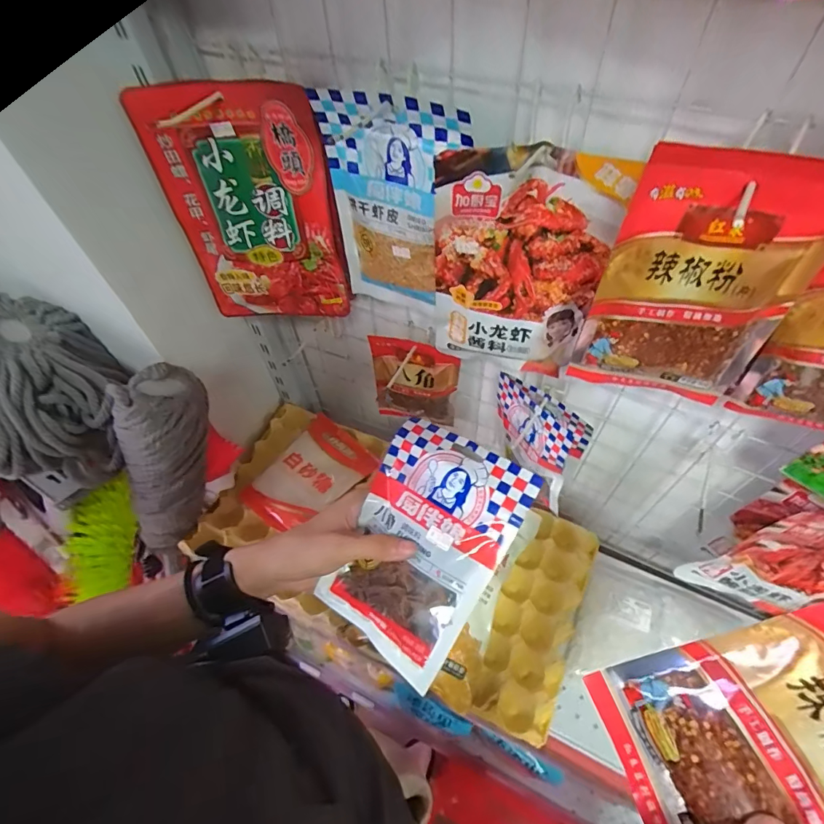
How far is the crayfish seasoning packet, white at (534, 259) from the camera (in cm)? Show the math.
Opposite edges: (541, 144), (541, 371)
True size ≈ 22.3 cm
Apparent size = 371 - 144 = 227 px
Focal length ≈ 450 px
Distance from the camera = focal length · true size / apparent size = 450 · 22.3 / 227 = 44.2 cm
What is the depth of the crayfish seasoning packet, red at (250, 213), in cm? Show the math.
Opposite edges: (235, 81), (235, 317)
True size ≈ 26.7 cm
Apparent size = 317 - 81 = 236 px
Distance from the camera = focal length · true size / apparent size = 450 · 26.7 / 236 = 50.9 cm
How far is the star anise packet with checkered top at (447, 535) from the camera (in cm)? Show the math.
Opposite edges: (496, 453), (385, 660)
True size ≈ 19.5 cm
Apparent size = √((496 - 385)² + (660 - 453)²) = 235 px
Distance from the camera = focal length · true size / apparent size = 450 · 19.5 / 235 = 37.3 cm
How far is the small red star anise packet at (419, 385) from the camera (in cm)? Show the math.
Opposite edges: (374, 380), (458, 380)
True size ≈ 12.4 cm
Apparent size = 458 - 374 = 84 px
Distance from the camera = focal length · true size / apparent size = 450 · 12.4 / 84 = 66.4 cm
